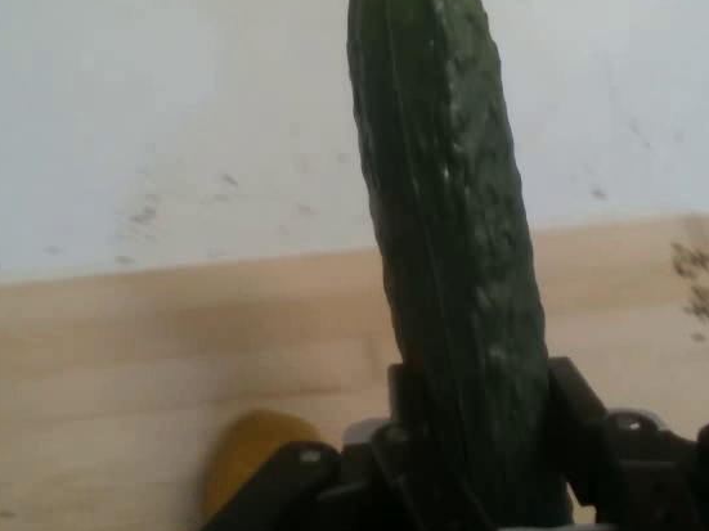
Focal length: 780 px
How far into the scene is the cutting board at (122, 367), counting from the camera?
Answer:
359 millimeters.
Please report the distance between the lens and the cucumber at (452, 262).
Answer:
152 millimeters.
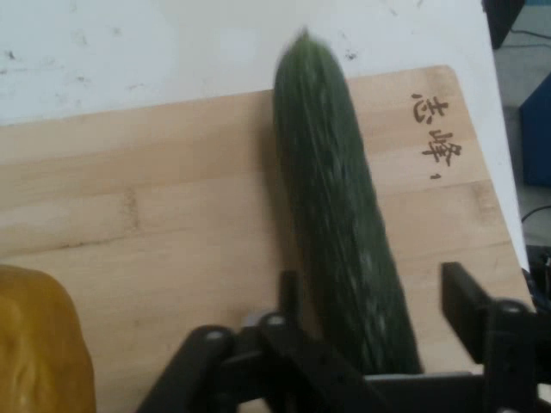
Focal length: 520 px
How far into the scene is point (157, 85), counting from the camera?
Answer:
303 millimeters.
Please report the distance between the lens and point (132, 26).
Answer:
317 millimeters.
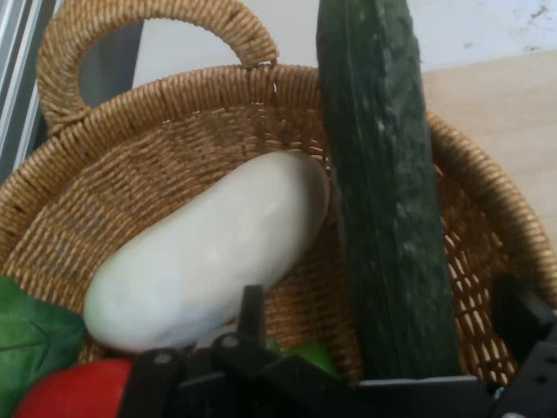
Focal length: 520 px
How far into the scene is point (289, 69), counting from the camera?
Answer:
237 millimeters.
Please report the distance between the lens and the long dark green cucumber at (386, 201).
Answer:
188 millimeters.
